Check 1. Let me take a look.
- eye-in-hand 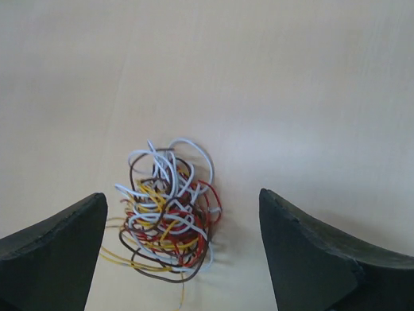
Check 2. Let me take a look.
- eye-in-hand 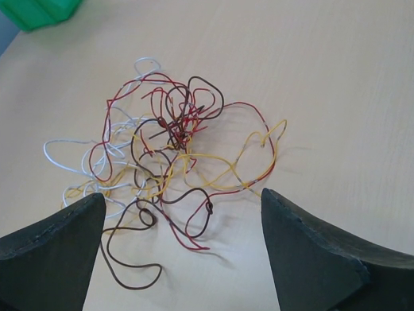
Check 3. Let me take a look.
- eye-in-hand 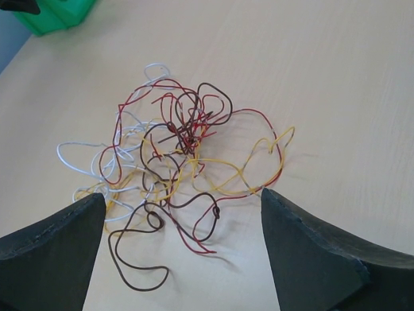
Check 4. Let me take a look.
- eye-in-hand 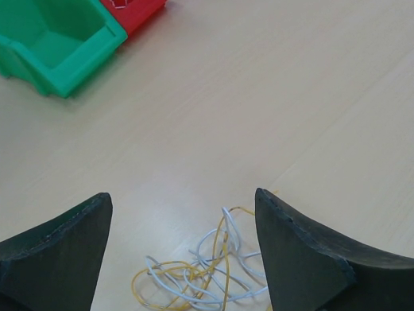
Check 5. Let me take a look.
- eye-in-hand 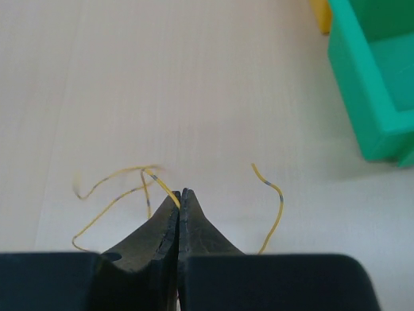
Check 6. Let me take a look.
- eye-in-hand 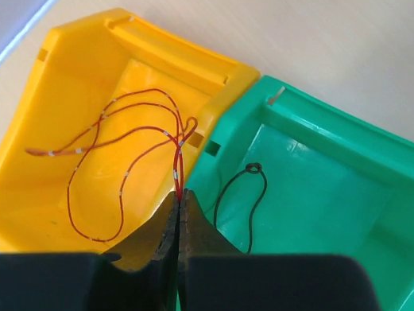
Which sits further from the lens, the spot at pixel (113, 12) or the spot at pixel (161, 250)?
The spot at pixel (113, 12).

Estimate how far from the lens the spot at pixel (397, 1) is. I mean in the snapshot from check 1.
18.7 centimeters.

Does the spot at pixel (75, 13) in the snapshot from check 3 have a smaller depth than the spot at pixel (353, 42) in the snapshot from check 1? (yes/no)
No.

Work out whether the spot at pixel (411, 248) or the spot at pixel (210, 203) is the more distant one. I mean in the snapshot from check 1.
The spot at pixel (210, 203).

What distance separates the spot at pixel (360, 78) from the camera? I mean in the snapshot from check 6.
22.2 centimeters.

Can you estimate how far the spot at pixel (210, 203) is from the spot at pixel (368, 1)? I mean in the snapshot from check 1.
16.4 centimeters.

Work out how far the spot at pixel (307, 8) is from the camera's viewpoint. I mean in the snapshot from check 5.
29.9 centimeters.

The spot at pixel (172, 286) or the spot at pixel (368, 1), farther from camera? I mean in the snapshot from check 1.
The spot at pixel (172, 286).

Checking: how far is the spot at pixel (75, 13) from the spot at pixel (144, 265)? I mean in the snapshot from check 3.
51.5 centimeters.

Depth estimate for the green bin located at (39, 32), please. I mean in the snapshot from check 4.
46.6 centimeters.

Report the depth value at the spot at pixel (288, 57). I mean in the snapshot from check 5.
28.5 centimeters.

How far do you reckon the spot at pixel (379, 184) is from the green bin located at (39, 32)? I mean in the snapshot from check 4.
49.4 centimeters.

